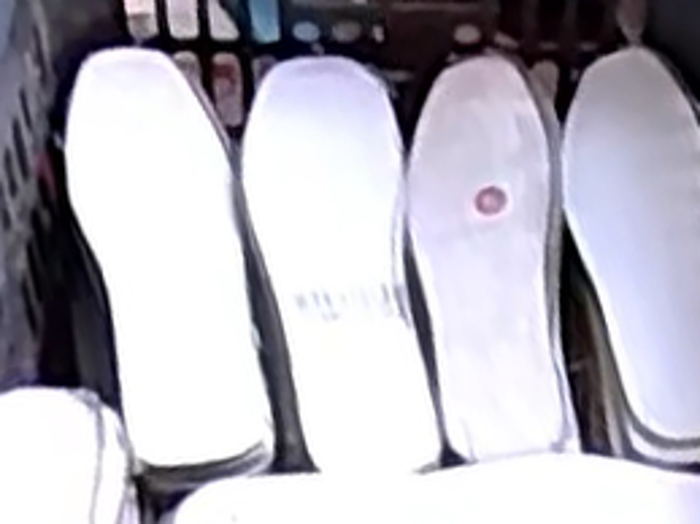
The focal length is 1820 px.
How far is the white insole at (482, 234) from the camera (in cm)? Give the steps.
Edge pixels: (472, 57), (501, 457)
Actual span ~ 17.9 cm
Apparent span = sqrt((501 - 472)**2 + (457 - 57)**2) = 401 px
Depth = focal length * actual span / apparent span = 1820 * 17.9 / 401 = 81.2 cm
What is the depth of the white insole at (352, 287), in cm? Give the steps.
Edge pixels: (307, 56), (363, 471)
Actual span ~ 18.4 cm
Apparent span = sqrt((363 - 307)**2 + (471 - 56)**2) = 419 px
Depth = focal length * actual span / apparent span = 1820 * 18.4 / 419 = 79.9 cm
